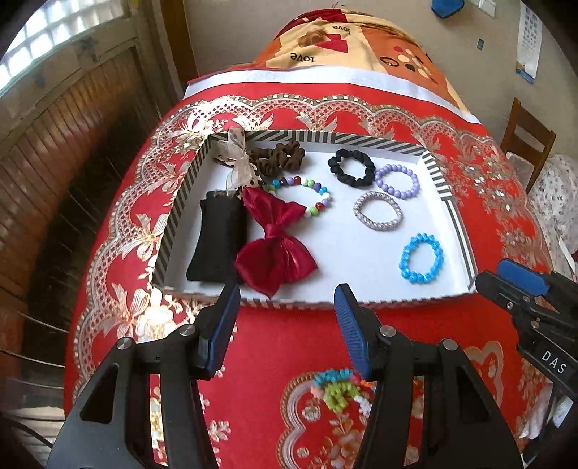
Q: Range to the worktop at [415, 318] (millimeters)? Number only.
A: 187
Q: From this vantage point, how far off is the dark red bow at [276, 245] (millimeters)? Number only.
A: 207
Q: The brown scrunchie at [278, 154] or the black pouch at [218, 239], farther from camera?
A: brown scrunchie
Q: Could you figure out which of the black scrunchie at [352, 167] and the striped-rim tray at [453, 213] is farther away?
A: black scrunchie
Q: which is deeper point [162, 350] or point [421, 210]
A: point [421, 210]
Q: Say whether point [272, 135] sits closer to the lens than point [112, 125] does. Return a boolean.
A: true
Q: Tell me the distance between the camera and point [362, 359]. Answer in millimeters. Number only.
A: 69
